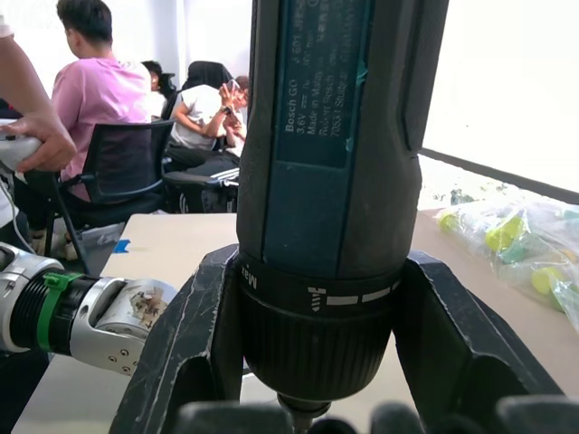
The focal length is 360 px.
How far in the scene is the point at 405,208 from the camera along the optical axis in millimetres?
68

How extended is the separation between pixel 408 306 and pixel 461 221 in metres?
0.58

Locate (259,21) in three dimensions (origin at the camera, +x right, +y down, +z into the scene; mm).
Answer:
(-5, -33, 61)

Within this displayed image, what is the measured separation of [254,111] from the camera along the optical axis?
2.53 inches

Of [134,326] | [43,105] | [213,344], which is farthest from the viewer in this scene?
[43,105]

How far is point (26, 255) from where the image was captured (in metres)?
0.27

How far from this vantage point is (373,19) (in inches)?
2.22

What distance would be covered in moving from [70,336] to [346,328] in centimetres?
23.5

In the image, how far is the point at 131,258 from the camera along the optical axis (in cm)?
49.0

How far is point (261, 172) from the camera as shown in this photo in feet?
0.22

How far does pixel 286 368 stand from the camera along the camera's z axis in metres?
0.08

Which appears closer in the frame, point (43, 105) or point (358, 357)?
point (358, 357)

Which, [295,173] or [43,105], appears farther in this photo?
[43,105]

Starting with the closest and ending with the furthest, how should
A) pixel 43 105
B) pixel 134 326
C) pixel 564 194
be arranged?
pixel 134 326 < pixel 43 105 < pixel 564 194

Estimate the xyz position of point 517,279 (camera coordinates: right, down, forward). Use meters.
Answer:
(0.300, 0.085, 0.464)

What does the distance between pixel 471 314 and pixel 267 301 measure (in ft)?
0.12

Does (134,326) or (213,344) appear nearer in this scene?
(213,344)

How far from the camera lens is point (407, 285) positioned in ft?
0.26

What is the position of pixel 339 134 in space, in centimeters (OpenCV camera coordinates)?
(0.9, -1.4, 6.1)

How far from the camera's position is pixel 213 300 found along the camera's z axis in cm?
6.5

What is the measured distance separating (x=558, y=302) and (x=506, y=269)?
7.8 centimetres

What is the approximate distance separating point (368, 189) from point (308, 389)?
0.05 metres
